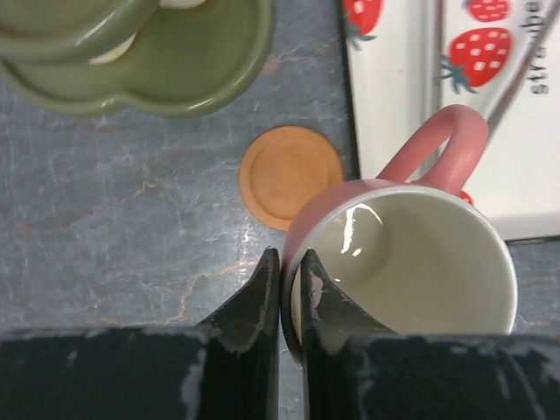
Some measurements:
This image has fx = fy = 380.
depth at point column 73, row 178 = 0.347 m
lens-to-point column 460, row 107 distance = 0.137 m
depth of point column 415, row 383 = 0.030 m
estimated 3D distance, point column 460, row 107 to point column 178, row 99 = 0.248 m
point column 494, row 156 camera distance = 0.311 m
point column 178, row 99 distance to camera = 0.325 m
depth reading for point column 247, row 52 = 0.315 m
